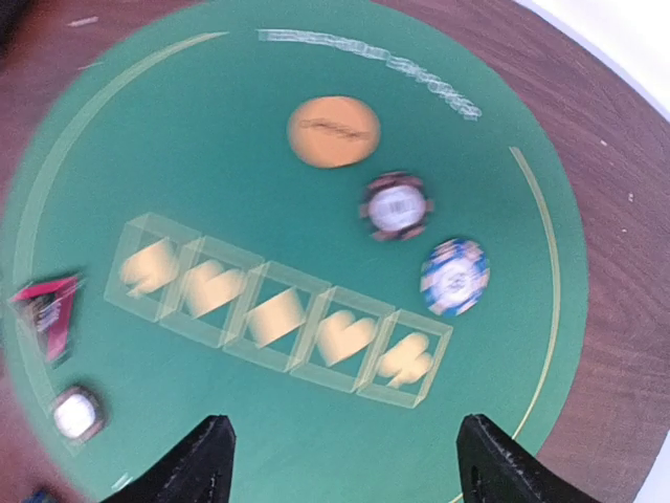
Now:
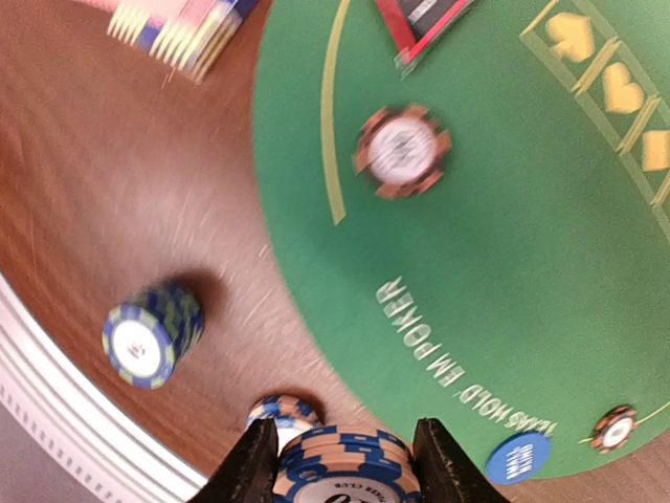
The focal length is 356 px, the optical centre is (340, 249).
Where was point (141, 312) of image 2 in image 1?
out of view
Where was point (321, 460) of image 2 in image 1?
moved
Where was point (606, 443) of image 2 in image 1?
out of view
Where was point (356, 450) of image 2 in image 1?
on the gripper
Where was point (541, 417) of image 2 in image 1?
out of view
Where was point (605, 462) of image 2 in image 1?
out of view
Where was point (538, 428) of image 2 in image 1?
out of view
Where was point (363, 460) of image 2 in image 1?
moved
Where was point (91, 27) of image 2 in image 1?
out of view
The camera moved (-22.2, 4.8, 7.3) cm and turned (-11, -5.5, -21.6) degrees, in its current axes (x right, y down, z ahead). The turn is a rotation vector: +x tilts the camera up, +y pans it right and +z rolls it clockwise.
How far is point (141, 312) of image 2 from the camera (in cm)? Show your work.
In image 1: out of view, so can't triangulate
Depth by eye: about 13.5 cm
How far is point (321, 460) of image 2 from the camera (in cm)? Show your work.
In image 1: it moved, so can't triangulate
Depth by eye: about 7.2 cm
